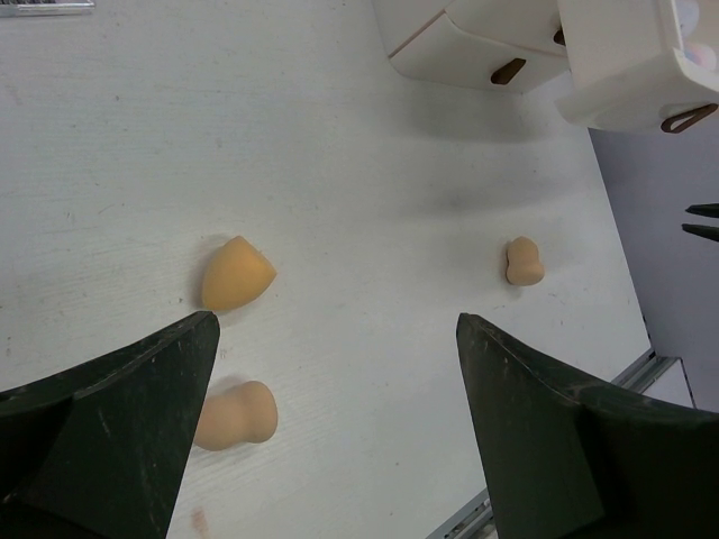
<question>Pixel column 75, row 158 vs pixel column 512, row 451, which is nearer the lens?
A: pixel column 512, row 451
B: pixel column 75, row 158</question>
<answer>A: pixel column 512, row 451</answer>
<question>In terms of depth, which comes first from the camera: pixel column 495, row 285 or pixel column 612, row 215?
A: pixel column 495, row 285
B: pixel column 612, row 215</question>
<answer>A: pixel column 495, row 285</answer>
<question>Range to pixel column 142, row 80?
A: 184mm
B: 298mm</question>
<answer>B: 298mm</answer>
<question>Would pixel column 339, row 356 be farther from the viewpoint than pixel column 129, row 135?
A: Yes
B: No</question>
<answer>A: Yes</answer>
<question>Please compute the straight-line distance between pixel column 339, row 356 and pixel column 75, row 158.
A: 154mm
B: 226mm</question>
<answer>B: 226mm</answer>
